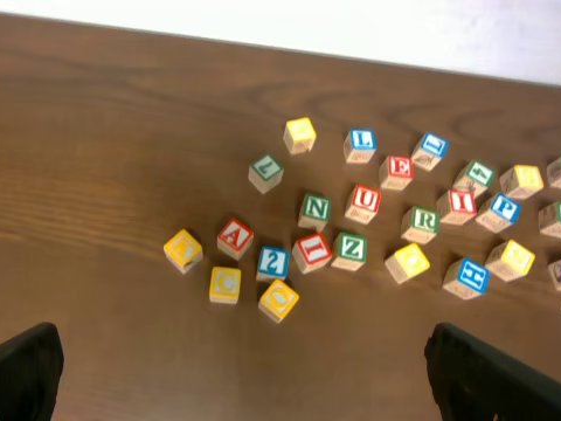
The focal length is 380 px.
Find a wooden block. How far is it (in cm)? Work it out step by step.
Location: (510, 261)
Edge pixels: (499, 277), (521, 245)
Span in pixels = sqrt((521 - 499)^2 + (277 - 245)^2) = 39 px
Real span: about 4.2 cm
Distance = focal length * real span / span in pixels = 380 * 4.2 / 39 = 40.9 cm
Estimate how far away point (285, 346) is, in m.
0.392
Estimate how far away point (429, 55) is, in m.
0.557
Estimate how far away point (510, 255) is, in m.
0.414
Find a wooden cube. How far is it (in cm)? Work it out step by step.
Location: (468, 275)
Edge pixels: (458, 295), (476, 262)
Span in pixels = sqrt((476 - 458)^2 + (295 - 262)^2) = 38 px
Real span: about 4.0 cm
Distance = focal length * real span / span in pixels = 380 * 4.0 / 38 = 40.0 cm
